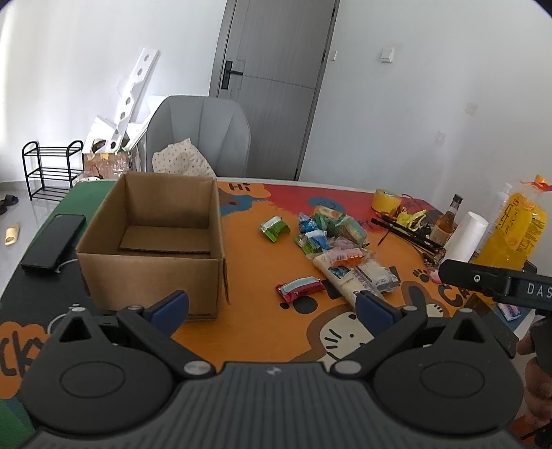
The depth of the point at (x=368, y=101) is 130.7 cm.
For the point at (x=112, y=217) versus the point at (x=335, y=49), closer to the camera is the point at (x=112, y=217).
In this photo, of the point at (x=425, y=184) and the point at (x=376, y=94), the more distant one is the point at (x=376, y=94).
The point at (x=256, y=249) lies at roughly 43.5 cm from the camera.
The camera sees the point at (x=226, y=205) at a depth of 54.1 cm.
